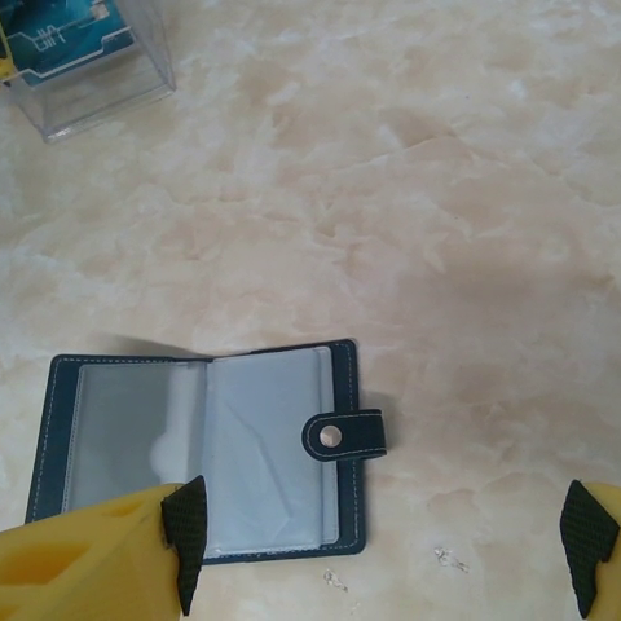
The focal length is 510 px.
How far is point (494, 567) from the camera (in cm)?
21.8
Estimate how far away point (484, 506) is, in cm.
22.9
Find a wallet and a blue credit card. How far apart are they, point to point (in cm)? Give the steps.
Wallet: at (277, 434), depth ≈ 24.9 cm
Blue credit card: at (56, 35), depth ≈ 37.0 cm
Difference across the image ≈ 32.4 cm
Depth difference = 37.0 - 24.9 = 12.1 cm
Total distance = √(difference across the image² + depth difference²) = √(32.4² + 12.1²) = 34.6 cm
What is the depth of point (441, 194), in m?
0.298
